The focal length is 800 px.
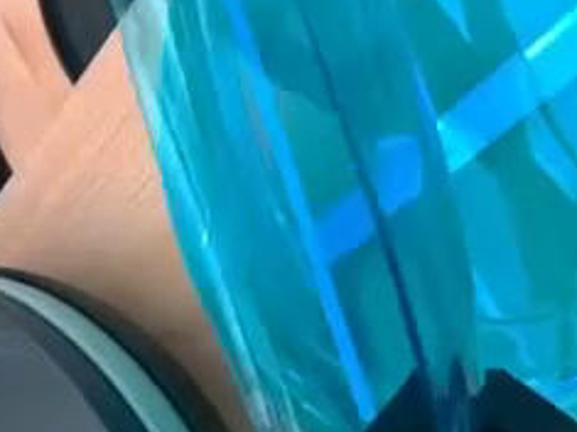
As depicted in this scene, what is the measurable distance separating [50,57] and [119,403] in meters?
0.332

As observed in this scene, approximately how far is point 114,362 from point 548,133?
12.0cm

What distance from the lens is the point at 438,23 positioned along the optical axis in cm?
16.7

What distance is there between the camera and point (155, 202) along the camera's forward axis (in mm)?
238

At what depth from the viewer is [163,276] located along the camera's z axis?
0.785 ft

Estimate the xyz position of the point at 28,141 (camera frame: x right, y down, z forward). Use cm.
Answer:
(-15.5, -4.4, 51.0)

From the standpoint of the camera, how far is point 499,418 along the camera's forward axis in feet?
0.289

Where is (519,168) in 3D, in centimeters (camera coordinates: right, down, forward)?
(4.9, -1.0, 16.4)

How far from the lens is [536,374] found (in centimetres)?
16.7

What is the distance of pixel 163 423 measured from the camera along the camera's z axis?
20.1cm

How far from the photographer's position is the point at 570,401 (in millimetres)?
163

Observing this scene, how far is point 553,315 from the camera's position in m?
0.164

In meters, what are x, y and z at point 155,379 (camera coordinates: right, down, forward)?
(-0.034, 0.042, 0.210)

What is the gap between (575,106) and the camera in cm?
15.6

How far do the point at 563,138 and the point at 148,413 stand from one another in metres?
0.119
